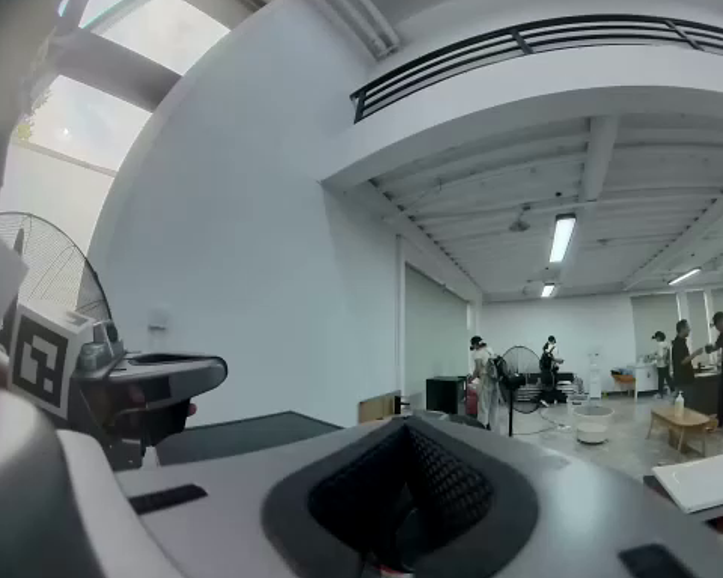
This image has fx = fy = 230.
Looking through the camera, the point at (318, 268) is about 169 centimetres away.
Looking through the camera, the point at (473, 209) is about 228 centimetres away.
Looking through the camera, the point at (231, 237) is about 123 centimetres away.
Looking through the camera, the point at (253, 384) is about 120 centimetres away.
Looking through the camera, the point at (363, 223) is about 216 centimetres away.
